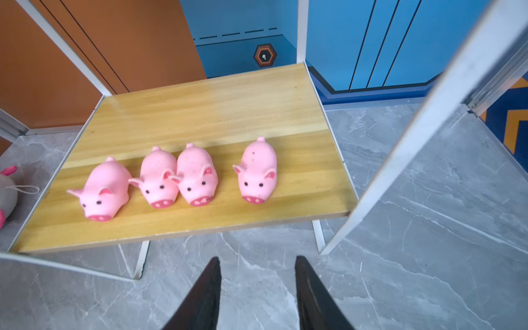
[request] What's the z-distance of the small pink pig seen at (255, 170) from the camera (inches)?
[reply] Approx. 5.4 in
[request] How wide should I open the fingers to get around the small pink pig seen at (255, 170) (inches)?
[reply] Approx. 1.2 in
